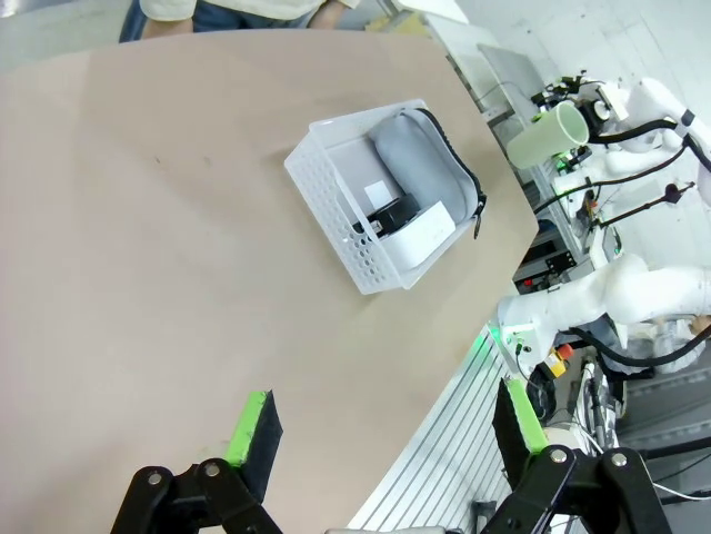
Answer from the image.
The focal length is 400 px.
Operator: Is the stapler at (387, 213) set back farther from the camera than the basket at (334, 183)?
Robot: yes
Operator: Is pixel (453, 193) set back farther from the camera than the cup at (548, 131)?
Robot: no
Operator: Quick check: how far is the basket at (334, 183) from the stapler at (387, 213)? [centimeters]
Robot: 12.2 centimeters
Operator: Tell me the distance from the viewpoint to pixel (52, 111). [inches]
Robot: 11.6 inches
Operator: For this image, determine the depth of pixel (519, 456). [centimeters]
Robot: 10.2 centimeters
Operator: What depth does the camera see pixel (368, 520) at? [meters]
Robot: 0.560 meters
